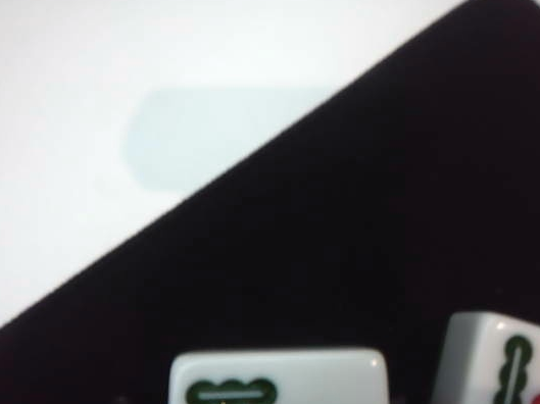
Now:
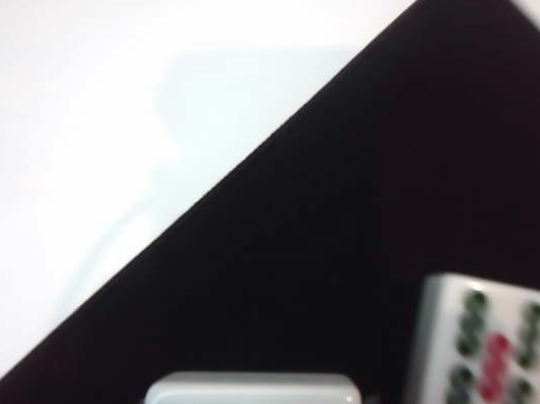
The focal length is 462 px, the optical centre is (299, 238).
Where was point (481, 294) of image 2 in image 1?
[523, 337]
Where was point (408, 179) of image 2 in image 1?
[438, 197]
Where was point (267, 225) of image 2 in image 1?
[271, 233]
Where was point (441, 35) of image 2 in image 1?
[485, 44]
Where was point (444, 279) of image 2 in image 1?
[479, 315]
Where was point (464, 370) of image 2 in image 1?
out of view
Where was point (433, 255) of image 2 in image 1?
[460, 288]
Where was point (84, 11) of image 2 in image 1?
out of view
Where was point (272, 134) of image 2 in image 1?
[286, 130]
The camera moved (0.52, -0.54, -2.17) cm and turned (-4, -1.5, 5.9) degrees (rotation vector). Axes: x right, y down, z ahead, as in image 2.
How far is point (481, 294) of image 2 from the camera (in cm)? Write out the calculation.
Match in image 1: (523, 337)
Lens distortion: small
With the camera's turn undone = (523, 337) rotated by (4, 1.5, -5.9) degrees = (543, 281)
Parallax in x = 543 − 481 = 62 px
Pixels from centre = 543 − 299 = 244 px
Depth = (focal length × move right − pixels from centre × move ahead) / parallax = (462 × 0.52 − 244 × (-2.17)) / 62 = (240.24 − (-529.48)) / 62 = 769.72 / 62 = 12.4 cm
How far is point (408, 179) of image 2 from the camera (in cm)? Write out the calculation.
Match in image 1: (438, 197)
Lens distortion: small
With the camera's turn undone = (438, 197) rotated by (4, 1.5, -5.9) degrees = (446, 149)
Parallax in x = 446 − 408 = 38 px
Pixels from centre = 446 − 299 = 147 px
Depth = (focal length × move right − pixels from centre × move ahead) / parallax = (462 × 0.52 − 147 × (-2.17)) / 38 = (240.24 − (-318.99)) / 38 = 559.23 / 38 = 14.7 cm
